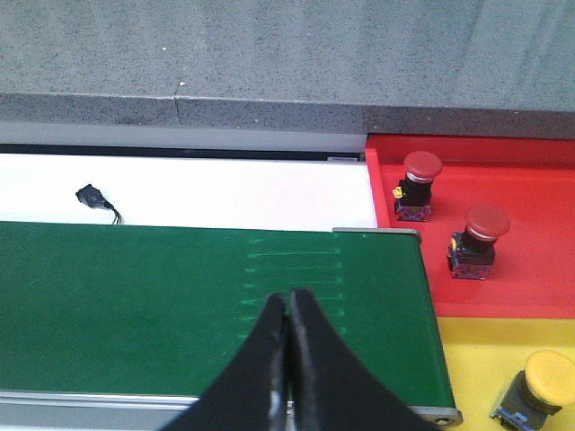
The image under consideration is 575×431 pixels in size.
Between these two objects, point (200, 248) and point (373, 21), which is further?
point (373, 21)

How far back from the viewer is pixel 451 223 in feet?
1.608

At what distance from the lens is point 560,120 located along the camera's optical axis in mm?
488

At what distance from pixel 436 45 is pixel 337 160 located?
201mm

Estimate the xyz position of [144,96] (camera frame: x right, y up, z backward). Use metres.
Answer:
(-0.164, 0.123, -0.494)

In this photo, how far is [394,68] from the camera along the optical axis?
21.32 inches

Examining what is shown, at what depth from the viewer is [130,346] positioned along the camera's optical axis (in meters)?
0.321

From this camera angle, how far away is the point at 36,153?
0.573 meters

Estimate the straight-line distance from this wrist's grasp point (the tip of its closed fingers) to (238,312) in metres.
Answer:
0.233

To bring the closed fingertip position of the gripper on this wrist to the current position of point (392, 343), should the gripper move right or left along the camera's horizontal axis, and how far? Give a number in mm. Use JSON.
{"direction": "right", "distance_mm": 74}

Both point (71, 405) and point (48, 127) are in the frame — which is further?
point (48, 127)

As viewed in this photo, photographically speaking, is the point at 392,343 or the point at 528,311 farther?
the point at 528,311

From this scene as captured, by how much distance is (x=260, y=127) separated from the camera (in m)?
0.517

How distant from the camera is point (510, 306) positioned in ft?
1.268

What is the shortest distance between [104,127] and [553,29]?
0.617 meters

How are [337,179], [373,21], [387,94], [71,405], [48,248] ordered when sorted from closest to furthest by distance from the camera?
[71,405] < [48,248] < [387,94] < [337,179] < [373,21]

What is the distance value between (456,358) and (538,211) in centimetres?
22.2

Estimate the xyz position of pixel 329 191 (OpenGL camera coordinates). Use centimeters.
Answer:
(4.6, 1.7, -52.7)

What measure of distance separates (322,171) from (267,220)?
10.6cm

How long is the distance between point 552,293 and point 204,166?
15.96 inches

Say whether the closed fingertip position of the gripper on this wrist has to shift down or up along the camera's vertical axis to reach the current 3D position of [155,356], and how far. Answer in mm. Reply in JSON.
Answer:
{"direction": "down", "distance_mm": 75}

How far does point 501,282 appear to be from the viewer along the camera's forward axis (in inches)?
17.19

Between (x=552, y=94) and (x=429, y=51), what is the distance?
0.155 metres

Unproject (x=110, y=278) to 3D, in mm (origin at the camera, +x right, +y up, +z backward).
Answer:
(-147, -59, -360)

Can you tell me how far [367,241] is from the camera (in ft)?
1.269

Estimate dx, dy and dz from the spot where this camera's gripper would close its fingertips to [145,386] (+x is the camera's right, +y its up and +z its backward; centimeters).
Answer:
(-10.0, -9.1, -18.5)

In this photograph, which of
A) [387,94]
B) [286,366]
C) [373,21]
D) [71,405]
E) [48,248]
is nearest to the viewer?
[286,366]
